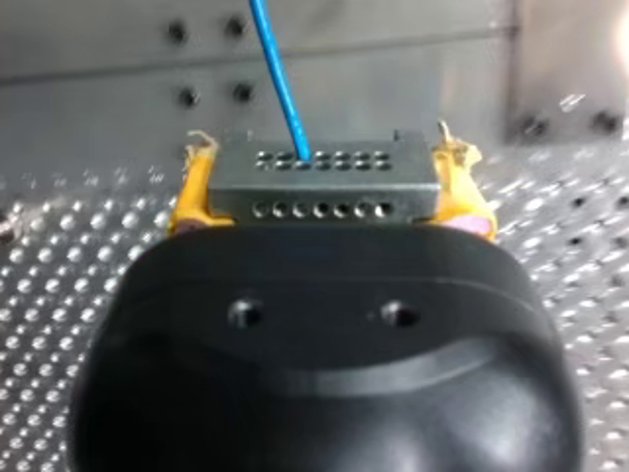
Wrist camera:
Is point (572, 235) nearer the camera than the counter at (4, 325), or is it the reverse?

point (572, 235)

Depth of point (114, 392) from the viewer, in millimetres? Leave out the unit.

74

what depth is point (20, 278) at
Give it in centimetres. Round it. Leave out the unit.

37

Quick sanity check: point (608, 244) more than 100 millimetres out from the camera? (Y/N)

Y

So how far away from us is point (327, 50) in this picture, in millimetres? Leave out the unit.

288

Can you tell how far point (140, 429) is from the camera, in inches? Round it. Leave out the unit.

3

